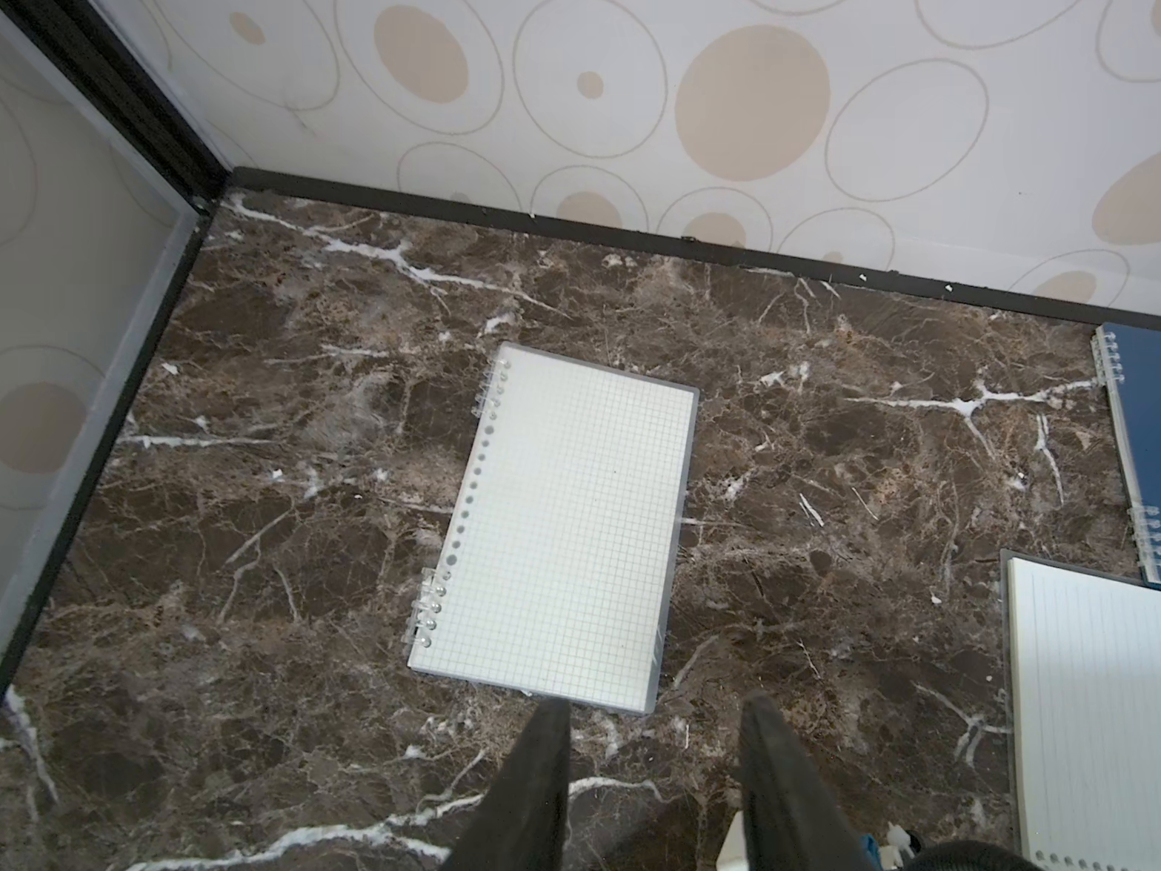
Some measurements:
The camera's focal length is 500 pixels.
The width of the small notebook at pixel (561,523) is 15 centimeters.
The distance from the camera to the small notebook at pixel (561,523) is 34 centimeters.
